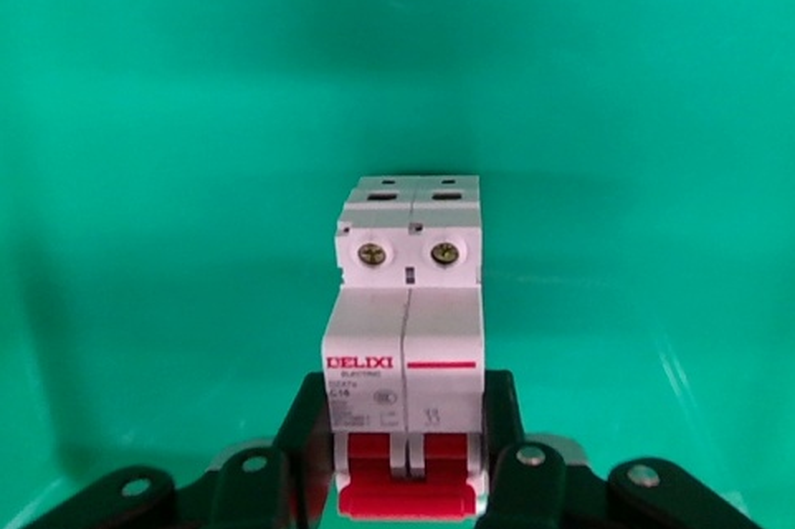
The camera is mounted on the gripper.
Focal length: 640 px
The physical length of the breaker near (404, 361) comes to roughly 4 inches.
